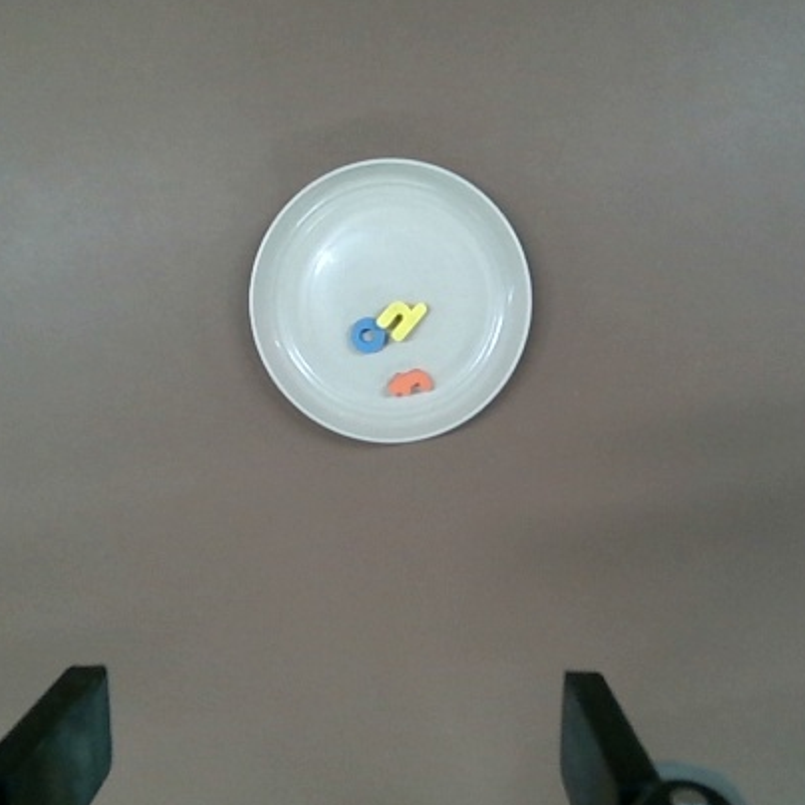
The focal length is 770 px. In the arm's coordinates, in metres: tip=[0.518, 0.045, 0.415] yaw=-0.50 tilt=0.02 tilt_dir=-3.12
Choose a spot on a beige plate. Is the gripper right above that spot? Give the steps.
Beige plate: at (329, 226)
Going straight down, the gripper lands at: (384, 418)
Error right in the image ≈ -0.037 m
Error up in the image ≈ 0.139 m
Image right, in the arm's axes = (cos(yaw), sin(yaw)) = (cos(-0.50), sin(-0.50)) = (0.878, -0.479)
Image up, in the arm's axes = (-sin(yaw), cos(yaw)) = (0.479, 0.878)
Move = error right × image right + error up × image up = -0.037 × (0.878, -0.479) + 0.139 × (0.479, 0.878) = (0.034, 0.140) m
Target = tip + move = (0.518, 0.045) + (0.034, 0.140) = (0.552, 0.185) m
Distance to move = √(0.034² + 0.140²) = 0.144 m
Lined up (within 0.02 m)? 0.144 ≥ 0.02, so no
